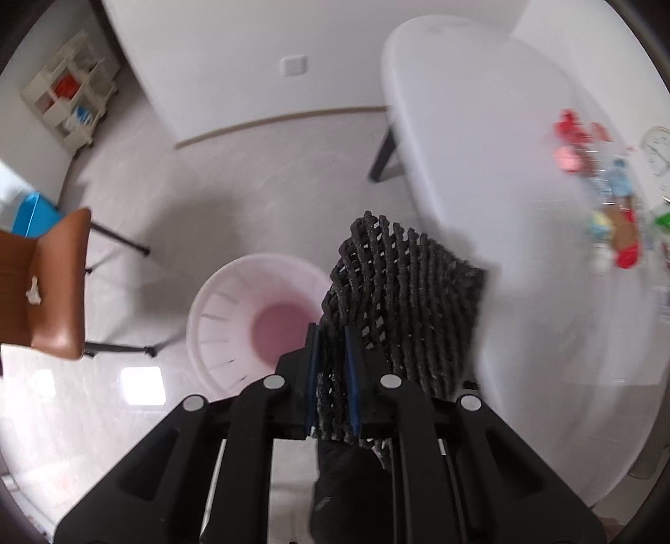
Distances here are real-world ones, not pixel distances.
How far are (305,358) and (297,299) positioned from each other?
0.456m

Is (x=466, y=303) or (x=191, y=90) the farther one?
(x=191, y=90)

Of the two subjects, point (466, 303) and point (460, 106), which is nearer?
point (466, 303)

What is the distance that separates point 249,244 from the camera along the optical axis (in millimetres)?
940

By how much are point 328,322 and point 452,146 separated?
19.6cm

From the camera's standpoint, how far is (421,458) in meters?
0.046

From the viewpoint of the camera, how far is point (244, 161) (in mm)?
1031

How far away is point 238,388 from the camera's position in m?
0.384

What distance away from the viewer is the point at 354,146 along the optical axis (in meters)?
1.083

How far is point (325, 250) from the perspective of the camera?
95.3cm

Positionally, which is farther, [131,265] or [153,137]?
[153,137]

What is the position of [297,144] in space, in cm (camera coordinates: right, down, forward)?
(-15.2, -58.0, 106.6)

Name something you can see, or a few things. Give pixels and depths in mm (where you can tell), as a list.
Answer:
- pinkish floor [284, 333]: 560 mm
- white round table [503, 168]: 199 mm
- brown wooden chair [50, 289]

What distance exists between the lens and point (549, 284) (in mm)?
172

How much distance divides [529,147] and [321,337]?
319mm

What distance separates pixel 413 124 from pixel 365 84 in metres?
1.077

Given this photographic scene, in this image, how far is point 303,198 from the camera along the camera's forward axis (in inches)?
39.36

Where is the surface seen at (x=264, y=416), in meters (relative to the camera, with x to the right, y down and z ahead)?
(-0.018, 0.039, 0.061)
